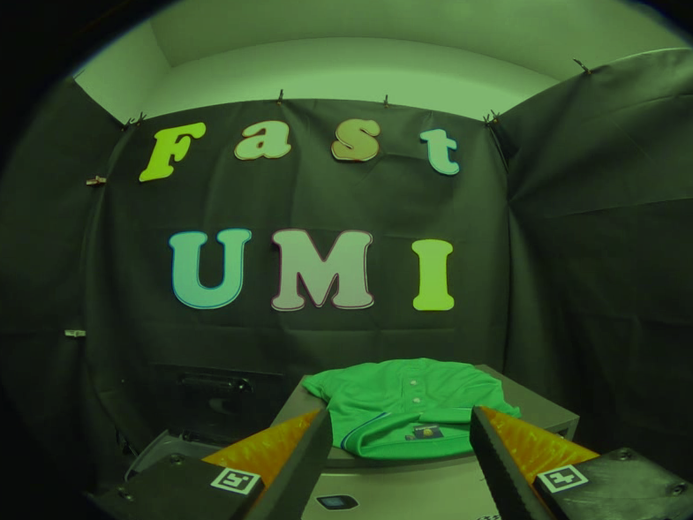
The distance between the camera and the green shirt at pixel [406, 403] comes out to 33.5 cm.
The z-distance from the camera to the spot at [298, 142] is 111.7 cm.
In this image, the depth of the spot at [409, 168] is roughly 114.1 cm.
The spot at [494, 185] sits 111.1 cm from the camera.
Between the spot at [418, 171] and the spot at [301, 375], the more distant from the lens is the spot at [418, 171].
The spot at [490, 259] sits 104.8 cm from the camera.
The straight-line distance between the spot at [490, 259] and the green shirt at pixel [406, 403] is 89.7 cm.
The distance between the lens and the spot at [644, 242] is 46.8 cm.
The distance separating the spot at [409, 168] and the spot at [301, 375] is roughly 100.9 cm.
